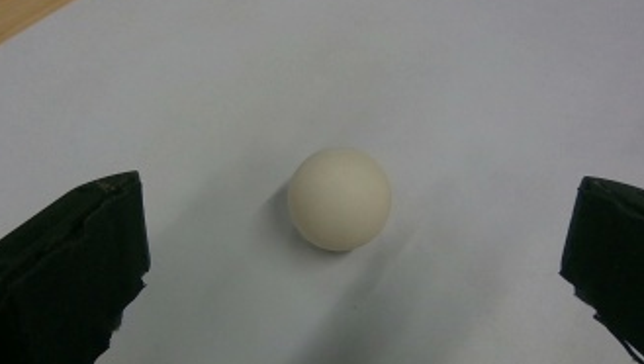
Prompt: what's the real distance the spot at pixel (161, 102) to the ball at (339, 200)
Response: roughly 119 millimetres

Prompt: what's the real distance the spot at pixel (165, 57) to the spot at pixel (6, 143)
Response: roughly 88 millimetres

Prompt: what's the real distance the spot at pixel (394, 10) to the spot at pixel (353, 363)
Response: roughly 194 millimetres

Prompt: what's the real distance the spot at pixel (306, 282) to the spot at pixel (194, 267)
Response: roughly 46 millimetres

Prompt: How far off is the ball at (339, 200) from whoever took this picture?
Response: roughly 151 millimetres

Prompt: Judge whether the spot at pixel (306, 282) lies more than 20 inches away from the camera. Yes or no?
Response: no

